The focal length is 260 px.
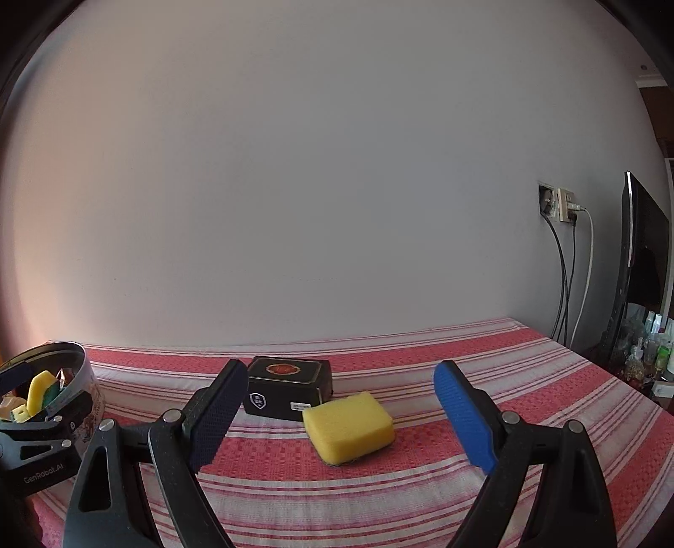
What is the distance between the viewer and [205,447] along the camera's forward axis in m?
0.064

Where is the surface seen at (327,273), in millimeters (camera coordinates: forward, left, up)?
(406, 20, 25)

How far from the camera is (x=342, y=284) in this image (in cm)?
41.5

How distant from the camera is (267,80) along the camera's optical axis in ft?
1.016

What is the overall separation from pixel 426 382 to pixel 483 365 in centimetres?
9.6

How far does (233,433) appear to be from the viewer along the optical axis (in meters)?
0.215

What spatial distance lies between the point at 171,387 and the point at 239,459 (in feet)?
0.552

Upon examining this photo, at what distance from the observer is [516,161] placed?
410mm

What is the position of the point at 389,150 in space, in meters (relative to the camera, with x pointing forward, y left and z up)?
(0.373, -0.080, 0.224)

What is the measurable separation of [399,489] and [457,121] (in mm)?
545

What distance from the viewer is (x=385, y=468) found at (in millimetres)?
177

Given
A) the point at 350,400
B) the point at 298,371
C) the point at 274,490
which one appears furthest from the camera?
the point at 298,371

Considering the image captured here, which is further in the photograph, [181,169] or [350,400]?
[181,169]

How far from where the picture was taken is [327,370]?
0.261 meters

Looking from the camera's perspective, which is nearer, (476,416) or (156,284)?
(476,416)

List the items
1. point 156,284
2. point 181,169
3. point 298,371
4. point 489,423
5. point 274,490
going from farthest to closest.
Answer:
point 156,284 → point 181,169 → point 298,371 → point 274,490 → point 489,423

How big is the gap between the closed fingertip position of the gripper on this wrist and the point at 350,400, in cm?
11.8

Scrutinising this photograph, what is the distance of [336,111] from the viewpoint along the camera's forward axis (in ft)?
1.126

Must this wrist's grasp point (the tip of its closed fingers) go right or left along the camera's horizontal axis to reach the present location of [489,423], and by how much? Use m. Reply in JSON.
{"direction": "right", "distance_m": 0.046}

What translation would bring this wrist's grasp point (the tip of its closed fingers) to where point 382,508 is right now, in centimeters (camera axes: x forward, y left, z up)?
(0.8, -3.0, -12.3)

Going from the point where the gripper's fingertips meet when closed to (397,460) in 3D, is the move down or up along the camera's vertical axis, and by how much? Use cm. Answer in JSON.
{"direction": "down", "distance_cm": 11.0}

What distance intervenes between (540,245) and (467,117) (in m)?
0.328

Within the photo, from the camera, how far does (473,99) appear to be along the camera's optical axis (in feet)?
1.199

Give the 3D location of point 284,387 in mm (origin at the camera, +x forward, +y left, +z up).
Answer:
(230, 53, -93)

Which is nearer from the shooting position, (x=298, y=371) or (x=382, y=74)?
(x=298, y=371)

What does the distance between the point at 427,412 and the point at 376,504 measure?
125 mm

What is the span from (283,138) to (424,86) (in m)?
0.278
